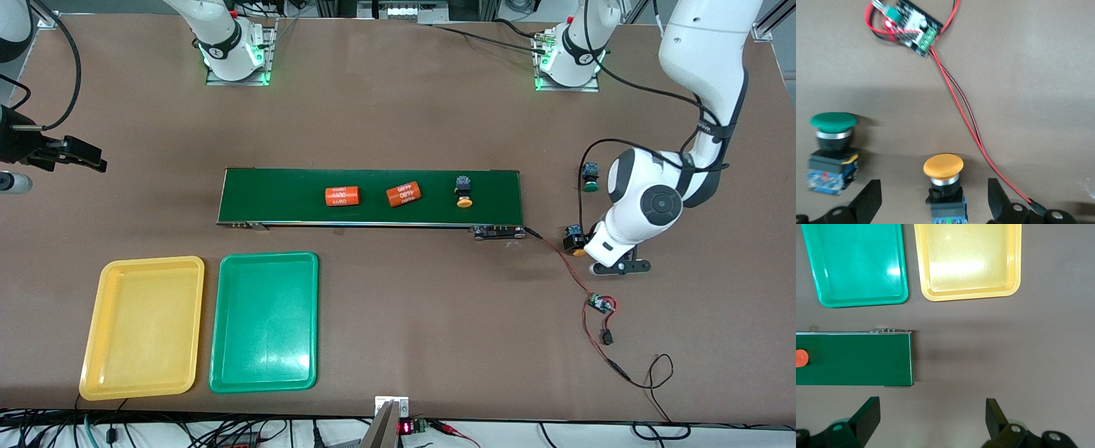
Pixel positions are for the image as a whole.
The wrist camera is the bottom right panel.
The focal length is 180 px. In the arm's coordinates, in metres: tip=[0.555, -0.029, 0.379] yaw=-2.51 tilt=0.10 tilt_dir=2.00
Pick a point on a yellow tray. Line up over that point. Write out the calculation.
Yellow tray: at (969, 263)
Spot straight below the gripper: (944, 330)
Gap right in the image: about 0.071 m
Gap up in the image: about 0.186 m
Image right, in the arm's axes = (cos(yaw), sin(yaw)) = (cos(-2.51), sin(-2.51)) = (-0.807, -0.590)
Image up, in the arm's axes = (-sin(yaw), cos(yaw)) = (0.590, -0.807)
Move = gap right * image right + gap up * image up = 0.071 * (-0.807, -0.590) + 0.186 * (0.590, -0.807) = (0.052, -0.192) m
Goal = tip + move = (0.555, -0.029) + (0.052, -0.192) = (0.607, -0.221) m
Distance to move = sqrt(0.052^2 + (-0.192)^2) = 0.199 m
Lined up already (within 0.02 m)? 0.199 >= 0.02, so no
